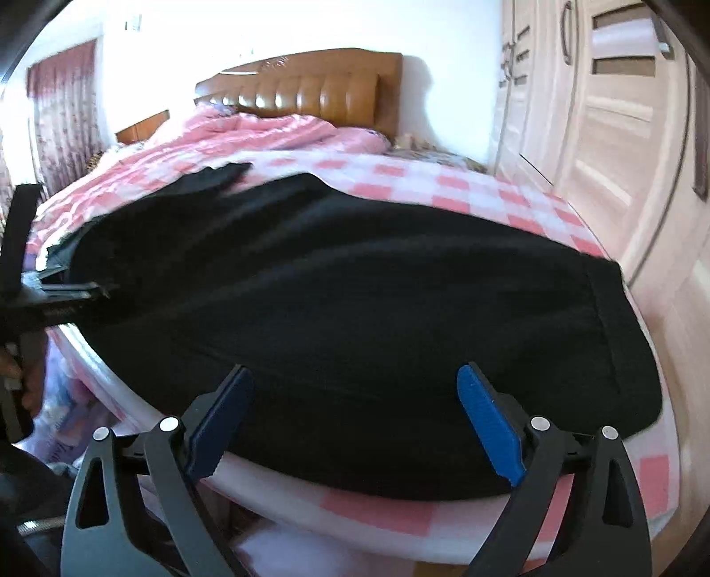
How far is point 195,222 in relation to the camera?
10.10 inches

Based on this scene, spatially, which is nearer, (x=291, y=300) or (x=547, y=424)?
(x=547, y=424)

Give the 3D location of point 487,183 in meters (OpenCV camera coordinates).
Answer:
(0.240, -0.205, 0.433)

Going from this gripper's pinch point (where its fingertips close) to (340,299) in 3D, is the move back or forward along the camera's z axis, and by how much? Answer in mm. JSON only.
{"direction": "forward", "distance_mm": 60}

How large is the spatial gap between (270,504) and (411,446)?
0.08 meters

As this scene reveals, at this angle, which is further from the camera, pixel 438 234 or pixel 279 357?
pixel 438 234

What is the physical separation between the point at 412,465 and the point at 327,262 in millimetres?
156

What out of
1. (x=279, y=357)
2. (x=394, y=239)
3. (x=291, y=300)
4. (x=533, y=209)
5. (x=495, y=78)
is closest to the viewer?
(x=279, y=357)

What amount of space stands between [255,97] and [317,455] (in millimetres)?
2125

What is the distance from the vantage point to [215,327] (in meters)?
0.17

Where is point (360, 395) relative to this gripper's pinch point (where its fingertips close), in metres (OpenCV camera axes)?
(0.001, 0.018, 0.011)

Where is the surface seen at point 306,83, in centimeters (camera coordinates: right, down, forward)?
(-32.3, -135.1, 134.8)

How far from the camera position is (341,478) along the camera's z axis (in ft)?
0.37

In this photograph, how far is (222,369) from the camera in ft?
0.48

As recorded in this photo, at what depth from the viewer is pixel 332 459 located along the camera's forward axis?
0.382ft

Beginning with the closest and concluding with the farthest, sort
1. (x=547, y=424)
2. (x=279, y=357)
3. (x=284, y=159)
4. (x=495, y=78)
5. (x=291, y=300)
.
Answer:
(x=547, y=424), (x=279, y=357), (x=291, y=300), (x=284, y=159), (x=495, y=78)

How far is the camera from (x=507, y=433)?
0.07m

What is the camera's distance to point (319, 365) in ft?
0.50

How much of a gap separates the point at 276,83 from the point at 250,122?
0.48 meters

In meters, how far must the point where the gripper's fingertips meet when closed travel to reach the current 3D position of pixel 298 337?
0.05

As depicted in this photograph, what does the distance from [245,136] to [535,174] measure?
1224 mm

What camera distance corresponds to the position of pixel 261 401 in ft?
0.44

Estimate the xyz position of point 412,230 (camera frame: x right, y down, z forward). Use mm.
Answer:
(51, -60, 248)

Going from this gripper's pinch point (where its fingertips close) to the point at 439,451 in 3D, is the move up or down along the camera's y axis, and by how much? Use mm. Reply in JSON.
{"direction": "down", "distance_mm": 41}

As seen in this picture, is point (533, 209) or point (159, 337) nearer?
point (159, 337)

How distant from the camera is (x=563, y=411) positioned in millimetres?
117

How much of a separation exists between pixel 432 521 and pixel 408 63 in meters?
1.90
